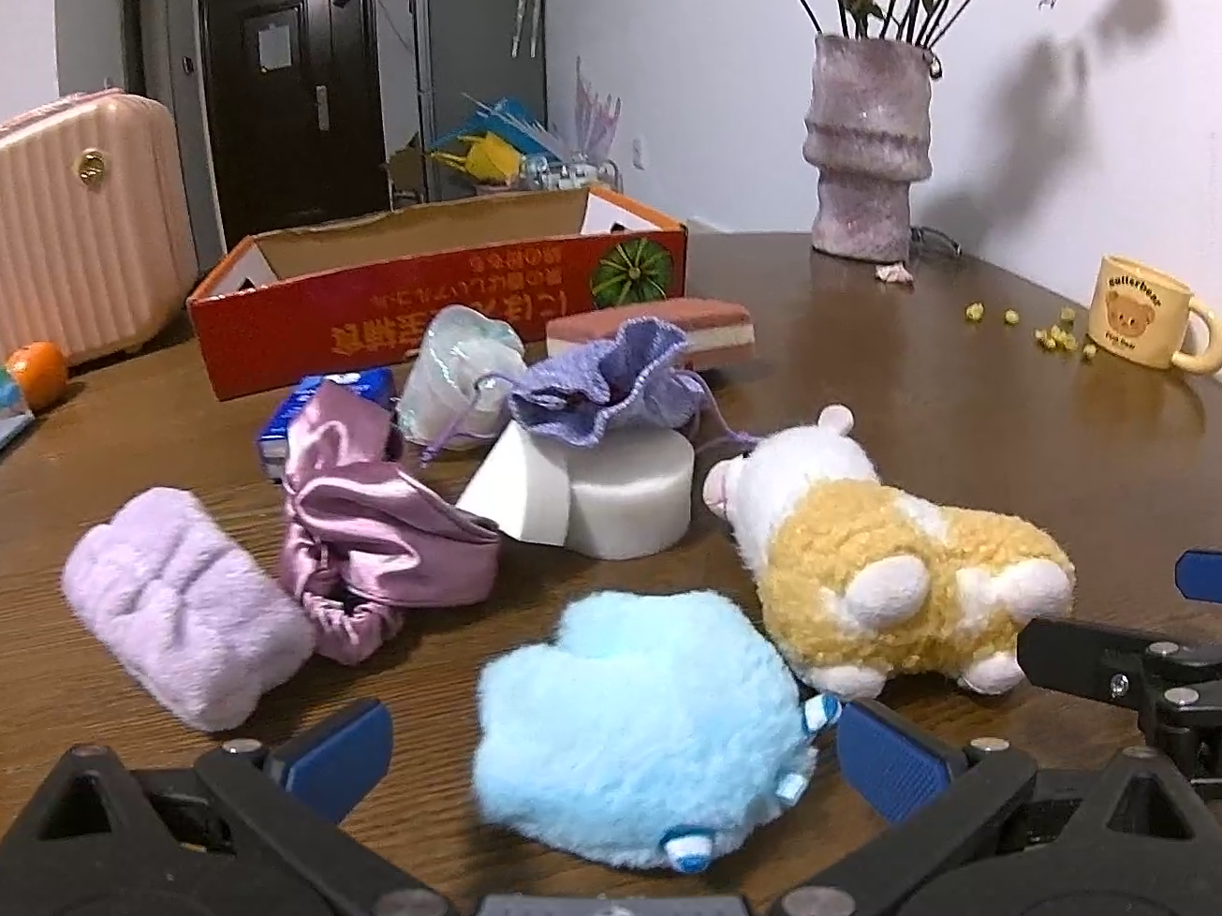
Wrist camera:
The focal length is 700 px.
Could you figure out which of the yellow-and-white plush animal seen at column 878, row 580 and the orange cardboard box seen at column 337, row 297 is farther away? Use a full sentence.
Between the yellow-and-white plush animal seen at column 878, row 580 and the orange cardboard box seen at column 337, row 297, the greater distance from the camera belongs to the orange cardboard box.
